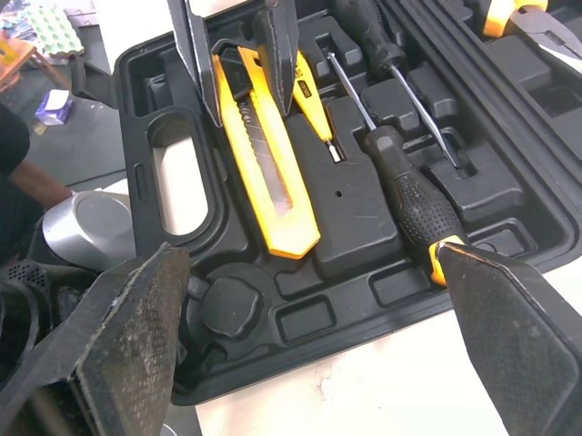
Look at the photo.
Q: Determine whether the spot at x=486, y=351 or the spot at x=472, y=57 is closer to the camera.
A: The spot at x=486, y=351, it seems.
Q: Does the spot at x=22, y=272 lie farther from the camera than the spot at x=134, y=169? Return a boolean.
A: true
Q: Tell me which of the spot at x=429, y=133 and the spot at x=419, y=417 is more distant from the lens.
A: The spot at x=429, y=133 is further away.
